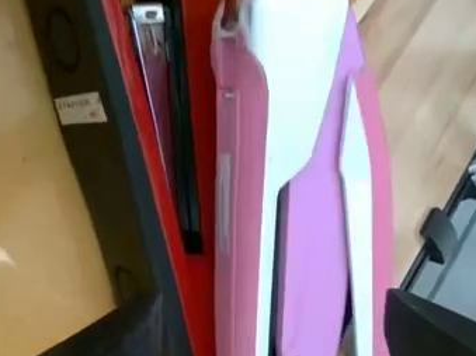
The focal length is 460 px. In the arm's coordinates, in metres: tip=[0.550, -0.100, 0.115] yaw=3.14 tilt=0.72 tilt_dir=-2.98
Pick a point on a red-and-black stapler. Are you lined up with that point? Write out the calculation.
Red-and-black stapler: at (163, 188)
Spot straight below the gripper: (122, 246)
Error right in the image ≈ 0.009 m
Error up in the image ≈ 0.023 m
Image right, in the arm's axes = (cos(yaw), sin(yaw)) = (cos(3.14), sin(3.14)) = (-1.000, 0.002)
Image up, in the arm's axes = (-sin(yaw), cos(yaw)) = (-0.002, -1.000)
Move = error right × image right + error up × image up = 0.009 × (-1.000, 0.002) + 0.023 × (-0.002, -1.000) = (-0.009, -0.023) m
Goal = tip + move = (0.550, -0.100) + (-0.009, -0.023) = (0.541, -0.123) m
Distance to move = √((-0.009)² + (-0.023)²) = 0.025 m
Lined up (within 0.02 m)? 0.025 ≥ 0.02, so no
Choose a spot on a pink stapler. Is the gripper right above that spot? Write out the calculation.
Pink stapler: at (289, 202)
Spot straight below the gripper: (122, 246)
Error right in the image ≈ 0.040 m
Error up in the image ≈ 0.018 m
Image right, in the arm's axes = (cos(yaw), sin(yaw)) = (cos(3.14), sin(3.14)) = (-1.000, 0.002)
Image up, in the arm's axes = (-sin(yaw), cos(yaw)) = (-0.002, -1.000)
Move = error right × image right + error up × image up = 0.040 × (-1.000, 0.002) + 0.018 × (-0.002, -1.000) = (-0.040, -0.018) m
Goal = tip + move = (0.550, -0.100) + (-0.040, -0.018) = (0.510, -0.118) m
Distance to move = √((-0.040)² + (-0.018)²) = 0.044 m
Lined up (within 0.02 m)? 0.044 ≥ 0.02, so no
